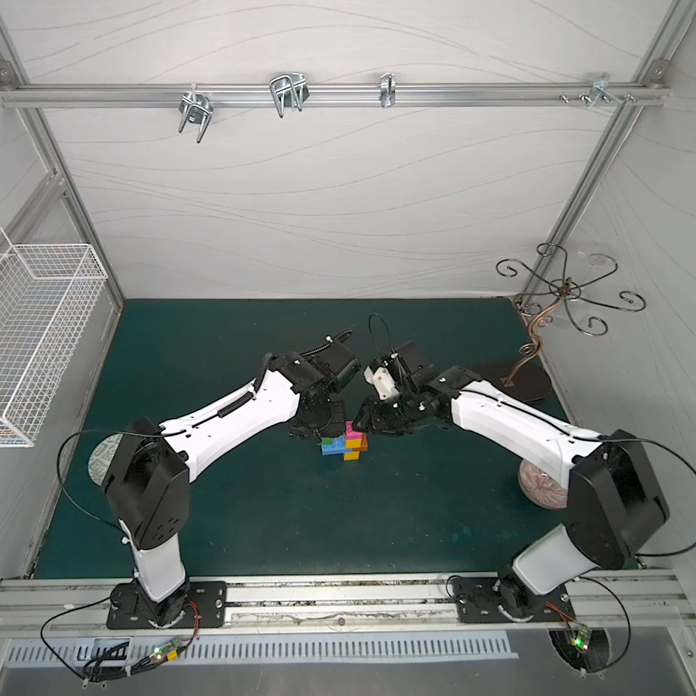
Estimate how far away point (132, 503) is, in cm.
47.4
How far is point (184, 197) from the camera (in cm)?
102.0
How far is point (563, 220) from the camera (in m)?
1.055
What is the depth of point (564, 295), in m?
0.809
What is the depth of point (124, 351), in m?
1.142
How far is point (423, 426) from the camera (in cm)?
73.2
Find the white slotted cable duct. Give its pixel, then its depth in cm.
(21, 650), 71.1 cm
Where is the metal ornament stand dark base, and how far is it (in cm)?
(526, 375), 101.9 cm
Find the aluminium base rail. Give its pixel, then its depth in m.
(31, 601), 0.783 m
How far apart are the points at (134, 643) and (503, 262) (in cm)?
96.3
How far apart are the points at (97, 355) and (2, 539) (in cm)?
49.5
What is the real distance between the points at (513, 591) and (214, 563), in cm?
52.2
